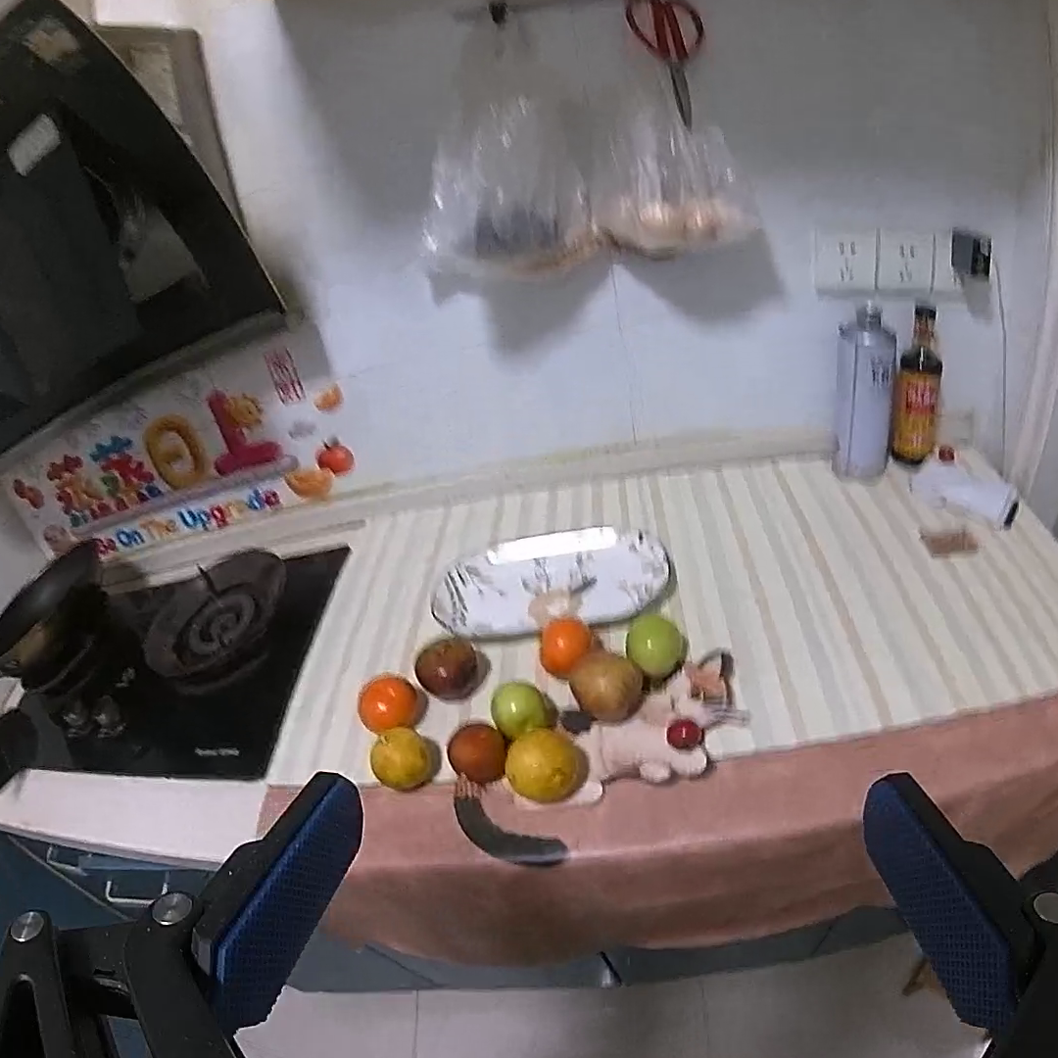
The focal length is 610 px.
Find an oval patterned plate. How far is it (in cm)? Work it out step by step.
Pixel: (602, 572)
Opposite edges: (432, 598), (670, 565)
Span in pixels = √((670 - 432)² + (598 - 565)²) = 240 px
Actual span ≈ 28.1 cm
Depth = focal length × actual span / span in pixels = 610 × 28.1 / 240 = 71.4 cm
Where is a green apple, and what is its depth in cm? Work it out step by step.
Pixel: (656, 643)
Opposite edges: (632, 622), (678, 667)
Span in pixels = √((678 - 632)² + (667 - 622)²) = 64 px
Actual span ≈ 6.2 cm
Depth = focal length × actual span / span in pixels = 610 × 6.2 / 64 = 59.1 cm
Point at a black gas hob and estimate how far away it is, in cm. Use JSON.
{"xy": [194, 705], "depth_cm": 63.6}
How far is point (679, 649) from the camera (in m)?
0.587
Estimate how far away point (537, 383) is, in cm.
77.4
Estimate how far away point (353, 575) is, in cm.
79.0
